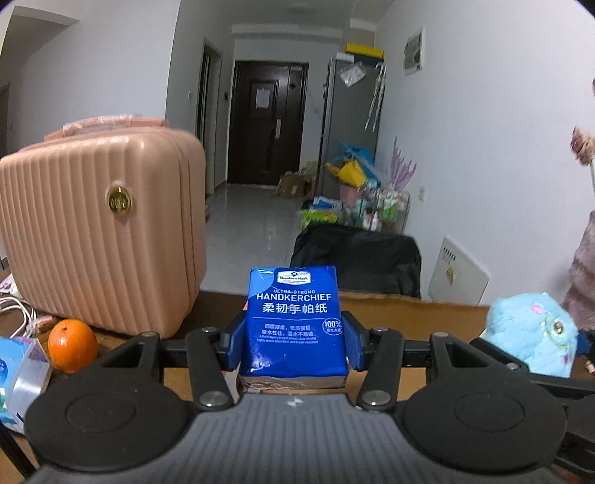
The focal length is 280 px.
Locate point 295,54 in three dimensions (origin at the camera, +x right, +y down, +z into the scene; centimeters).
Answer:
(-2.0, -306.5, 361.4)

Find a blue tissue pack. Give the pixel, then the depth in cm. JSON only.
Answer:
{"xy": [293, 319], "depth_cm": 13.7}

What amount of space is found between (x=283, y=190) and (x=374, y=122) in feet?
6.01

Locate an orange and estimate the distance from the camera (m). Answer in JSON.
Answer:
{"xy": [73, 345], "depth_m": 0.207}

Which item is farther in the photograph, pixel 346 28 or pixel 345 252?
pixel 346 28

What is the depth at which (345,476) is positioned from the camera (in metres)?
0.04

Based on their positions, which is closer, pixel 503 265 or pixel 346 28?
pixel 503 265

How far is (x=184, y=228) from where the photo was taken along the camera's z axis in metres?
0.28

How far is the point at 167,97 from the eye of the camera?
2.03 m

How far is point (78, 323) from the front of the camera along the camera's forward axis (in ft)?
0.75

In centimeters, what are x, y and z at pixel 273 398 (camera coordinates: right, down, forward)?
(-0.5, 3.6, 6.1)

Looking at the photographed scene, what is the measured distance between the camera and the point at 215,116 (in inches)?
133.63

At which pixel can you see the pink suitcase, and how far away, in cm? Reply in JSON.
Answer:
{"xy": [100, 231], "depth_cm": 22.2}

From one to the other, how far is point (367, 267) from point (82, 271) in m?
0.98

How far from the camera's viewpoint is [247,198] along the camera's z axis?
385.0cm

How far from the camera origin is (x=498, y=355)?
12.1 centimetres

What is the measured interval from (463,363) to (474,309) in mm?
288

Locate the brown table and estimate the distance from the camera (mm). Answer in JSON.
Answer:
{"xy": [208, 309], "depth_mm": 372}

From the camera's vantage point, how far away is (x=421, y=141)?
5.217ft

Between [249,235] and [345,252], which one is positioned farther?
[249,235]

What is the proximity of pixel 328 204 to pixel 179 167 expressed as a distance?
2501 mm
